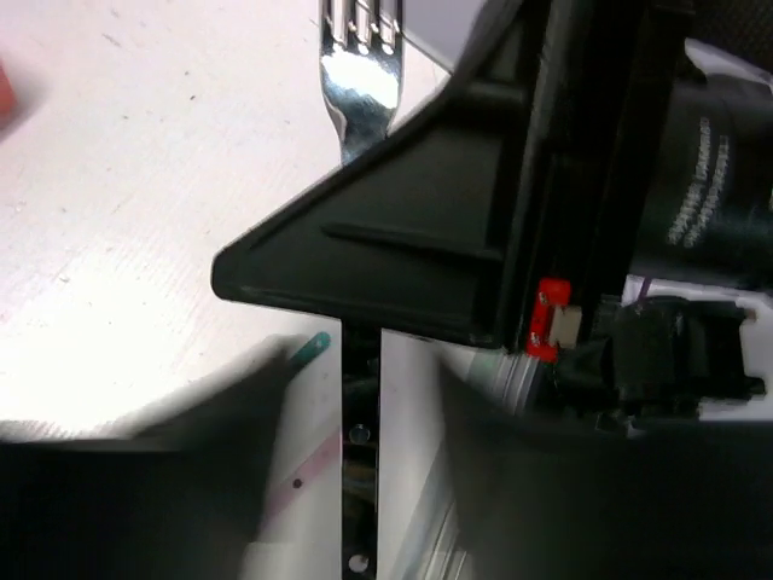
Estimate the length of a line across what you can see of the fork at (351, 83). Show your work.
True size ≈ 2.3 cm
Endpoints: (321, 83), (401, 83)
Size in pixels = 401 − 321 = 80 px
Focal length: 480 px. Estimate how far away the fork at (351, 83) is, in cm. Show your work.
Distance from the camera = focal length × true size / size in pixels = 480 × 2.3 / 80 = 13.8 cm
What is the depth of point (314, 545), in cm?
31.1
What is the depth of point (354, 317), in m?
0.13
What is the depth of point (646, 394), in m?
0.31
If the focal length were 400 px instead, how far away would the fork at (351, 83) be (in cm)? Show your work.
Distance from the camera = focal length × true size / size in pixels = 400 × 2.3 / 80 = 11.5 cm
